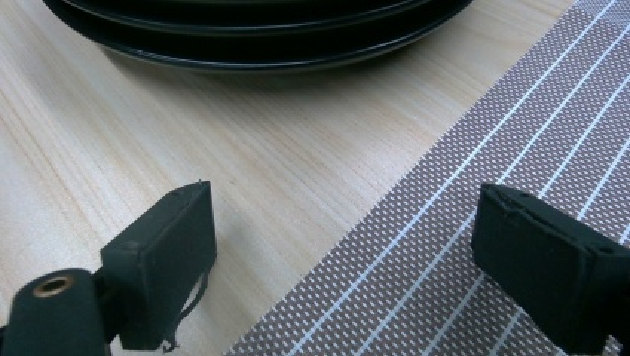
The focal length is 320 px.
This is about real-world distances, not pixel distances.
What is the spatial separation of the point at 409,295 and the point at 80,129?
0.133m

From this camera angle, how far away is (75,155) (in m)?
0.119

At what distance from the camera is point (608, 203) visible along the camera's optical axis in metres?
0.107

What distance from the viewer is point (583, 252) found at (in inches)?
2.19

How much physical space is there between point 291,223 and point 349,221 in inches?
0.74

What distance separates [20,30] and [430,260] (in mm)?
208

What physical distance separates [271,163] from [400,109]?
56 millimetres

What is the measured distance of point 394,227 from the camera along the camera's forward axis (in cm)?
10.4

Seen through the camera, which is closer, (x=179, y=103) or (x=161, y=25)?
(x=161, y=25)

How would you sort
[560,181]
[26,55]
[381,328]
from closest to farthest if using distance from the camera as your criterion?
[381,328]
[560,181]
[26,55]

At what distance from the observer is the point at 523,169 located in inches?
4.48

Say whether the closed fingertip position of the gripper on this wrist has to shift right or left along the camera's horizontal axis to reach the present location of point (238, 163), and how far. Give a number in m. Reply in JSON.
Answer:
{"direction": "left", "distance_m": 0.036}

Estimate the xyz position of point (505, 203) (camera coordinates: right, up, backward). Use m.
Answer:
(0.045, -0.006, -0.075)

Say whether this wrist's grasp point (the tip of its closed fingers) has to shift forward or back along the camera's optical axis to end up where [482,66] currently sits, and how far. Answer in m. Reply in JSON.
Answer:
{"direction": "forward", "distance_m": 0.028}

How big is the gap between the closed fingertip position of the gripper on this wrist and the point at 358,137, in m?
0.025

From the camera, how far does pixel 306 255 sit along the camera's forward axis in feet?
0.327

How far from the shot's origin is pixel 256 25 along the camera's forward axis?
0.093 m

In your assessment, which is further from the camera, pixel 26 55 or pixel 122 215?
pixel 26 55

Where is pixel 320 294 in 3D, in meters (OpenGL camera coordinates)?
(0.002, -0.034, -0.094)

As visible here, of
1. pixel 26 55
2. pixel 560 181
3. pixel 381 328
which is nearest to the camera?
pixel 381 328

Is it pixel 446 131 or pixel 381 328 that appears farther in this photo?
pixel 446 131

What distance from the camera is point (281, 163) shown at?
0.116 m

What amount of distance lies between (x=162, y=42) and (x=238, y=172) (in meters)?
0.049

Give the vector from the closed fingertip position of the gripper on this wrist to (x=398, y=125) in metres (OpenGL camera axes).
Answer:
(0.024, 0.027, -0.012)

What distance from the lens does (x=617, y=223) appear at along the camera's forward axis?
10.4cm

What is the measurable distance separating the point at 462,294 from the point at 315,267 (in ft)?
0.143

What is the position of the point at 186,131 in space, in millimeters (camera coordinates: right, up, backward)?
(-49, 18, -124)
